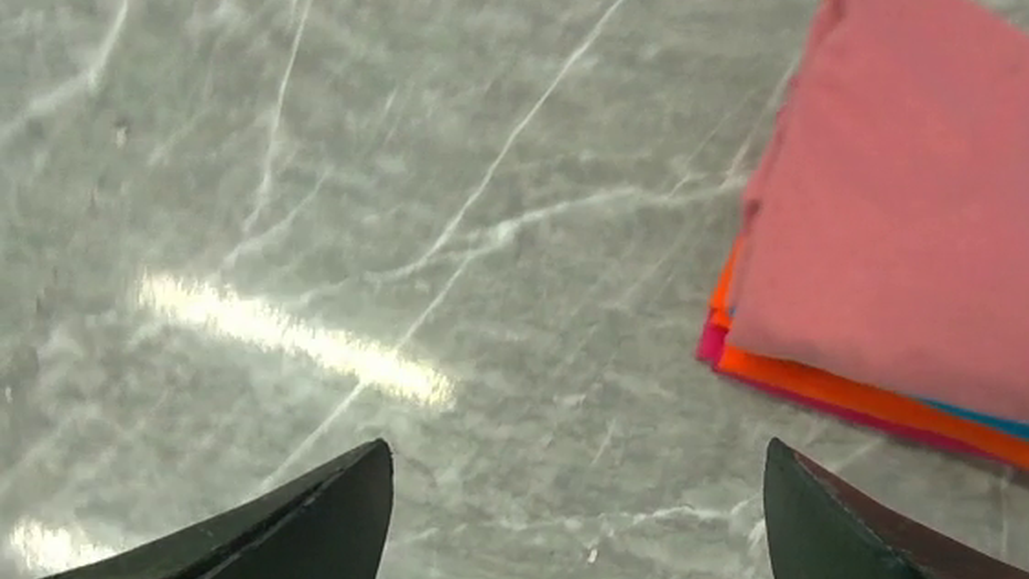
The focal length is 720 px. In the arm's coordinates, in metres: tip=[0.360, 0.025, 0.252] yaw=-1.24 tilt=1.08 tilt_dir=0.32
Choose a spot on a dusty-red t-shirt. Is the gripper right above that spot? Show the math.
Dusty-red t-shirt: at (971, 211)
Where the gripper would land: (586, 499)
Offset right in the picture: about 0.173 m
Offset up in the picture: about 0.124 m
Picture right, in the arm's axes = (cos(yaw), sin(yaw)) = (cos(-1.24), sin(-1.24)) = (0.325, -0.946)
Picture up, in the arm's axes = (-sin(yaw), cos(yaw)) = (0.946, 0.325)
Move = offset right * picture right + offset up * picture up = 0.173 * (0.325, -0.946) + 0.124 * (0.946, 0.325) = (0.174, -0.123) m
New position = tip + move = (0.360, 0.025) + (0.174, -0.123) = (0.534, -0.098) m
Length of the move = sqrt(0.174^2 + (-0.123)^2) = 0.213 m
Lined up (within 0.02 m)? 0.213 >= 0.02, so no
